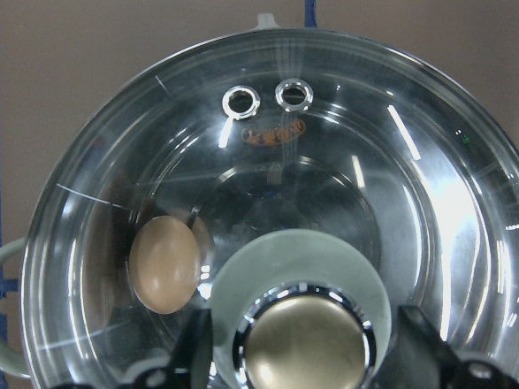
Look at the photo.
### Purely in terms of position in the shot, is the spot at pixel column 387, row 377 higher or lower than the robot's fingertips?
In the shot, the spot at pixel column 387, row 377 appears lower than the robot's fingertips.

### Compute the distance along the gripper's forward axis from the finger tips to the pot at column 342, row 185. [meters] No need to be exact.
Counting only the direction the gripper points, the pot at column 342, row 185 is ahead of the jaw tips by 0.12 meters.

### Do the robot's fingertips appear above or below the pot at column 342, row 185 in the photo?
In the photo, the robot's fingertips are below the pot at column 342, row 185.

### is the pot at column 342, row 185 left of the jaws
No.

